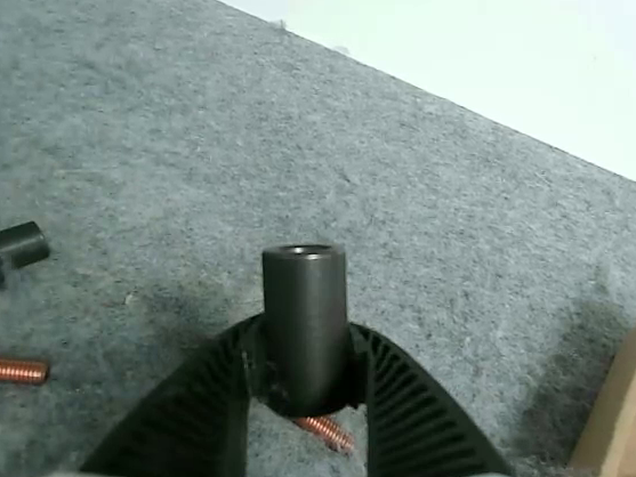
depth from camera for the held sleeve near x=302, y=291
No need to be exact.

12 cm

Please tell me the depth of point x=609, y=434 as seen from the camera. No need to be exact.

19 cm

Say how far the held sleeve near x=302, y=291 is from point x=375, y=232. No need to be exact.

18 cm

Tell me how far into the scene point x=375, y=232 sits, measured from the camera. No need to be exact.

29 cm

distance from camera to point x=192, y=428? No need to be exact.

9 cm

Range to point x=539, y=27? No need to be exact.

38 cm

